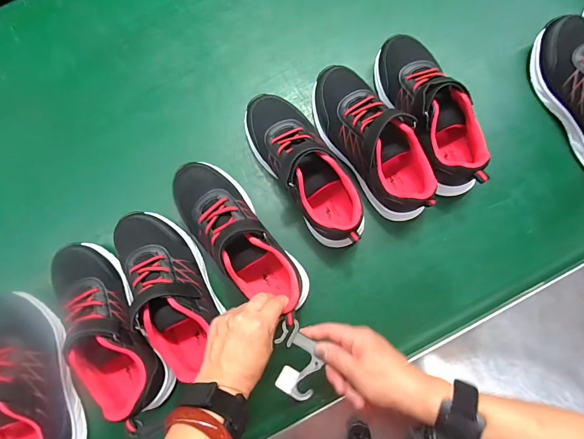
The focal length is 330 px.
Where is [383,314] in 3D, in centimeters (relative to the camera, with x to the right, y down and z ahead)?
(12.5, 13.0, 45.3)

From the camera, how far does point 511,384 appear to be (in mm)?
412

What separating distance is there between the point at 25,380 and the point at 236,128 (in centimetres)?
42.6

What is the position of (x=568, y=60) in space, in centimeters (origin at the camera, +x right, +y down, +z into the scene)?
(38.8, -22.3, 46.3)

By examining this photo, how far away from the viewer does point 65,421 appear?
0.416 meters

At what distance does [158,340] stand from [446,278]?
0.385 metres

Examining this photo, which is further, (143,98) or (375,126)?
(143,98)

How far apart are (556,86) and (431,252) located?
0.300m

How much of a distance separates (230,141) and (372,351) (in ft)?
1.172

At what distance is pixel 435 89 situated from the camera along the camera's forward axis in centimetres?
40.0

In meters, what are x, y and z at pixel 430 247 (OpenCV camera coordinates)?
(0.199, 0.041, 0.471)

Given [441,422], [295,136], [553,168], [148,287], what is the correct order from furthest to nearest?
1. [553,168]
2. [295,136]
3. [148,287]
4. [441,422]

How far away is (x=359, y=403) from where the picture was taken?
1.107ft

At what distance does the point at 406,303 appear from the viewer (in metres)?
0.455

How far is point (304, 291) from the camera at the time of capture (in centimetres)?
44.8

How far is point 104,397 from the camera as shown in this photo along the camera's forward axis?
0.395 metres

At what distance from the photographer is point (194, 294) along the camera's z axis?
40.9cm

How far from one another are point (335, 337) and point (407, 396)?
87 millimetres

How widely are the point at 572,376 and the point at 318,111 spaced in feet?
1.560

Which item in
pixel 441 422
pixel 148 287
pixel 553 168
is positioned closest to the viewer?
pixel 441 422

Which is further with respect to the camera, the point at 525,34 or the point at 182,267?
the point at 525,34

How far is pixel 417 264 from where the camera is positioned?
467 mm

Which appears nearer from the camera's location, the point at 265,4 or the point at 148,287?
the point at 148,287
